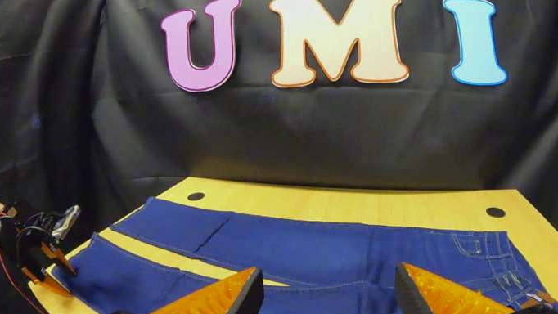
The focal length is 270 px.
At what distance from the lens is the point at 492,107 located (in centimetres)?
52.0

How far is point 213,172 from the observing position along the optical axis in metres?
0.84

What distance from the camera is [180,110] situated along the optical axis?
0.77 m

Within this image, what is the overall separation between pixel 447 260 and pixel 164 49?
3.185 ft

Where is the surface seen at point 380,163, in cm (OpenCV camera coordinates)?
(27.5, 1.9, 67.2)

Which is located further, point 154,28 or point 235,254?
point 154,28

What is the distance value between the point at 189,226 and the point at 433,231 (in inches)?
21.70

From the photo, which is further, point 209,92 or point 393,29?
point 209,92

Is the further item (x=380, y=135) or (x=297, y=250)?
(x=380, y=135)

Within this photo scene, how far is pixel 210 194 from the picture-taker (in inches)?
30.55

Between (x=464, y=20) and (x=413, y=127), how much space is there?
37.8cm

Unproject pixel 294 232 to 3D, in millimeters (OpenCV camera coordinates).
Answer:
(27, 179, 528)

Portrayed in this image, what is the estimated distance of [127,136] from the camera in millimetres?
881

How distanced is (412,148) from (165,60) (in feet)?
2.63

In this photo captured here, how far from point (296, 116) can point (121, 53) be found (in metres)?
0.72

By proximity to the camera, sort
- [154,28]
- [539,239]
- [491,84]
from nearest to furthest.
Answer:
[539,239], [491,84], [154,28]

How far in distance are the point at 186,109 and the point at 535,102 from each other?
105.9 cm

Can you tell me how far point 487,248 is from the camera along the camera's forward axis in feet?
1.16

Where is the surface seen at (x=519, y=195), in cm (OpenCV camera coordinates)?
(69.2, 13.6, 51.4)

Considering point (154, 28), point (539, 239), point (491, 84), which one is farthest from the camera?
point (154, 28)

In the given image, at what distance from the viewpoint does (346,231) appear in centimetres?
51.0

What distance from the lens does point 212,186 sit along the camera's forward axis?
832 mm

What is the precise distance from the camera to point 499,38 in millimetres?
446
